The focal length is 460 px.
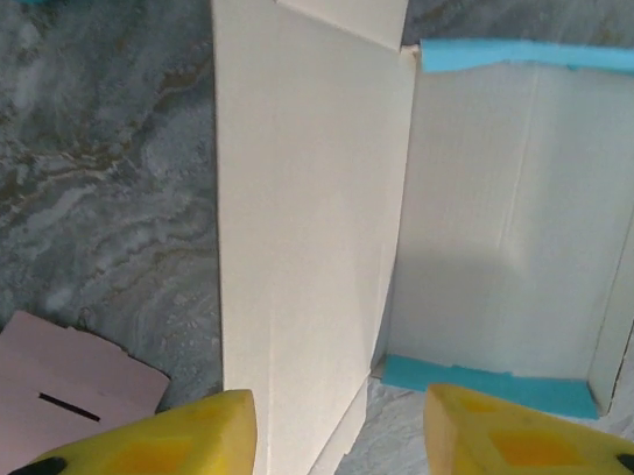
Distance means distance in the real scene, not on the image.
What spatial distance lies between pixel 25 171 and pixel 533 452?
36.3 centimetres

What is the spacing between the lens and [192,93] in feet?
0.94

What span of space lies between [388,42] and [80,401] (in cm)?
33.8

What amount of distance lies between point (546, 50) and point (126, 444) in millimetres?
240

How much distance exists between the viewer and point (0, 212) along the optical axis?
344 millimetres

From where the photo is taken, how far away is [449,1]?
0.24 m

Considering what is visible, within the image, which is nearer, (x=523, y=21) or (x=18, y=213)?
(x=523, y=21)

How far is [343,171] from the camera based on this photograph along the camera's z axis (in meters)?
0.18

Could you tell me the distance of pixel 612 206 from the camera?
249 millimetres

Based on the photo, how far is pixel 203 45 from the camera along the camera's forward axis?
0.905 ft

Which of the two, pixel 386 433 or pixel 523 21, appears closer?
pixel 523 21

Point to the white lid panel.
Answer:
(298,227)

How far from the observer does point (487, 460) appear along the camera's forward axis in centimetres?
6.2

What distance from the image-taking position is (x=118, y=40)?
0.29 m

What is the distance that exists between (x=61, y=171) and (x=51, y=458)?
0.30 m

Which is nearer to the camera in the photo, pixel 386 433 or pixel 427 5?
pixel 427 5

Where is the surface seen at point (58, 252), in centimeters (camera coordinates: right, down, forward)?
(-19.1, 1.1, 34.3)

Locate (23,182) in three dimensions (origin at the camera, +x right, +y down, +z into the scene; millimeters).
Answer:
(-210, -40, 332)
